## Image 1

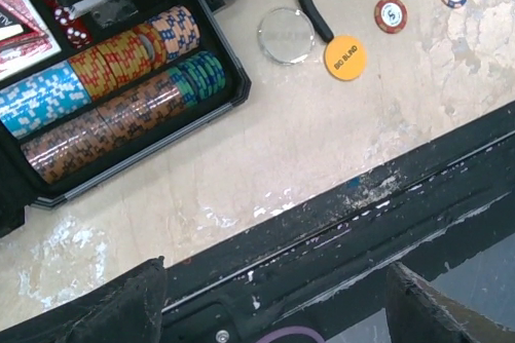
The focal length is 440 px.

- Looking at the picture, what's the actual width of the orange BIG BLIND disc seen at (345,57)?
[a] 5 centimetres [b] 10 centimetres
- a
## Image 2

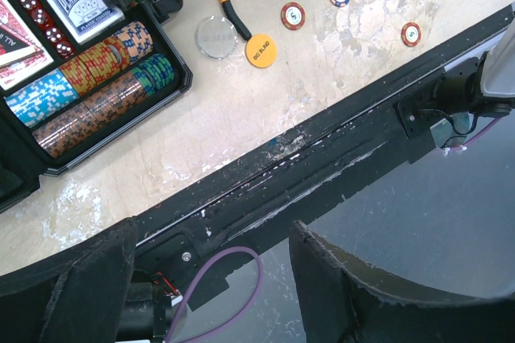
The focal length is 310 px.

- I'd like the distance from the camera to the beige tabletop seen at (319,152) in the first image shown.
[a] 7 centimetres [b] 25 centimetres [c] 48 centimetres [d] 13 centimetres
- c
